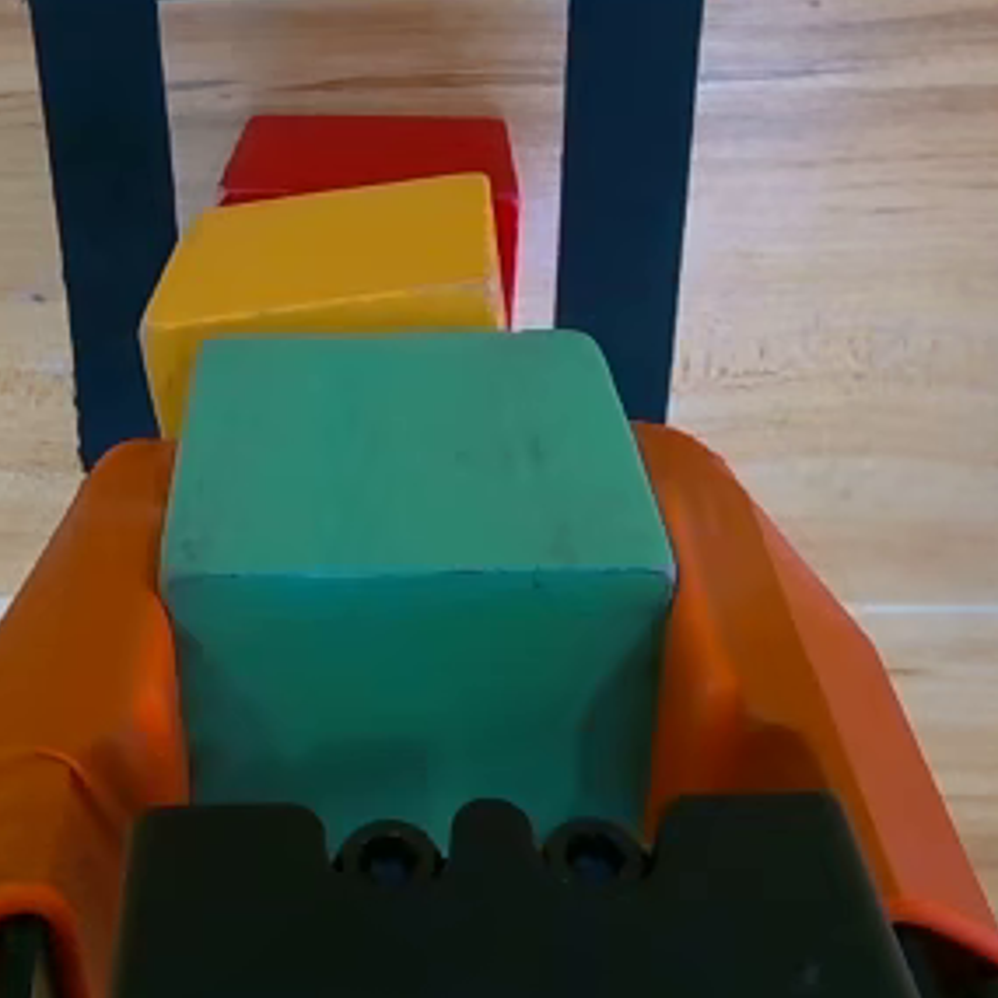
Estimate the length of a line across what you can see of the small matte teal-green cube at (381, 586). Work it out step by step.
True size ≈ 4.1 cm
Edge pixels: (166, 597), (673, 573)
Size in the image = sqrt((673 - 166)^2 + (597 - 573)^2) = 508 px
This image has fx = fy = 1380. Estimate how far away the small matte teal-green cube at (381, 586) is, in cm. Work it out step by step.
Distance = focal length * true size / size in the image = 1380 * 4.1 / 508 = 11.1 cm
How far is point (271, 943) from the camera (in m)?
0.072
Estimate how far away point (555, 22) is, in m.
0.207
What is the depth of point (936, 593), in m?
0.247
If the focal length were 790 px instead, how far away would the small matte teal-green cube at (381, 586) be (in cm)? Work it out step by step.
Distance = focal length * true size / size in the image = 790 * 4.1 / 508 = 6.4 cm
